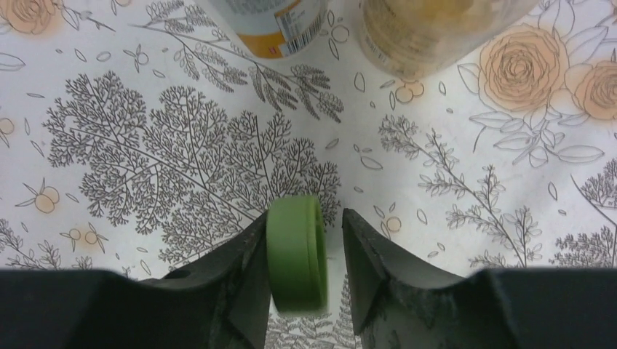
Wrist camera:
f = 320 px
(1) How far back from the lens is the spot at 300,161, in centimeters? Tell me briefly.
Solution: Seen from the camera, the spot at 300,161 lies at a depth of 15.4cm.
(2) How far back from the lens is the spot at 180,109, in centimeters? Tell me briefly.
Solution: Seen from the camera, the spot at 180,109 lies at a depth of 15.5cm.
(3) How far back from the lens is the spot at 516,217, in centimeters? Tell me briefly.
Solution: Seen from the camera, the spot at 516,217 lies at a depth of 15.1cm.
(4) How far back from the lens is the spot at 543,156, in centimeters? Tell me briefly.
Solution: Seen from the camera, the spot at 543,156 lies at a depth of 14.7cm.
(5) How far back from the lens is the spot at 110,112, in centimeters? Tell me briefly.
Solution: Seen from the camera, the spot at 110,112 lies at a depth of 15.7cm.
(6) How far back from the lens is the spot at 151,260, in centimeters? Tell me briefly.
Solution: Seen from the camera, the spot at 151,260 lies at a depth of 16.4cm.
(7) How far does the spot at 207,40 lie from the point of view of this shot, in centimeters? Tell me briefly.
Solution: The spot at 207,40 is at a depth of 15.1cm.
